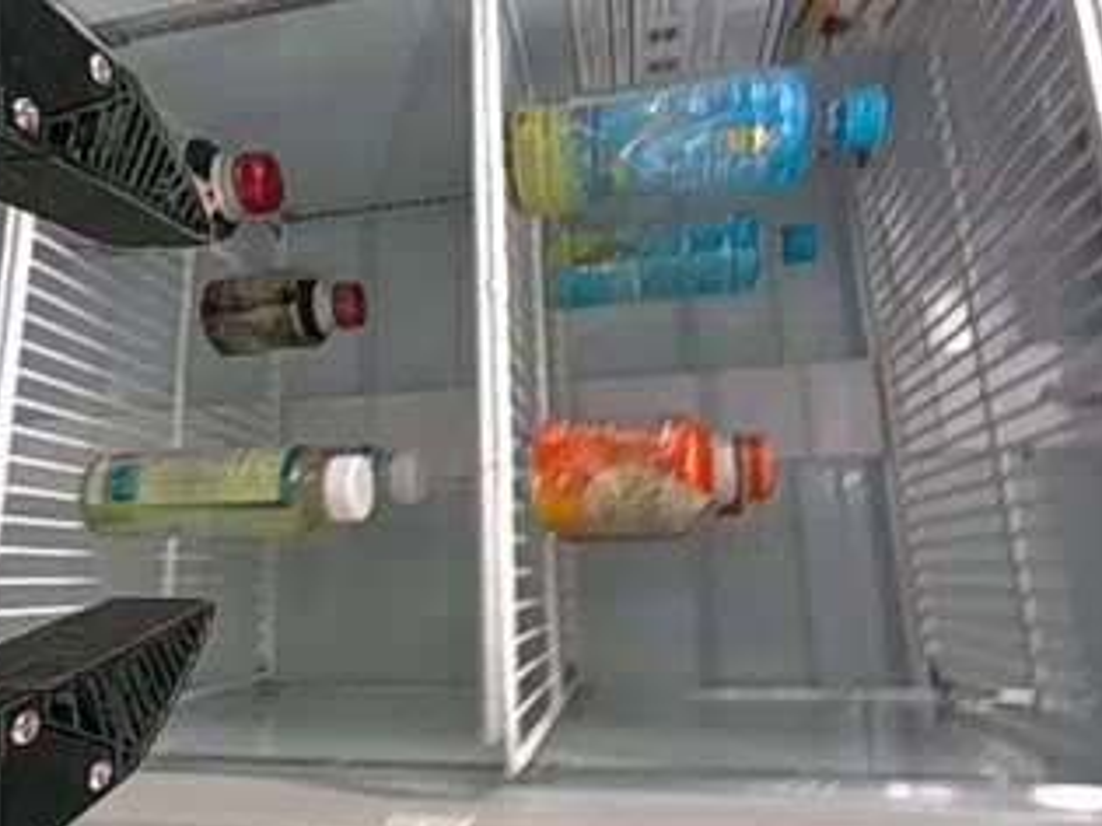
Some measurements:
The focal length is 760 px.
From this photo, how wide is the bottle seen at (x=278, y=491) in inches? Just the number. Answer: 1.9
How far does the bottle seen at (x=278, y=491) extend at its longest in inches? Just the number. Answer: 7.3
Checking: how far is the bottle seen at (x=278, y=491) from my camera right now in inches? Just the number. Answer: 17.7
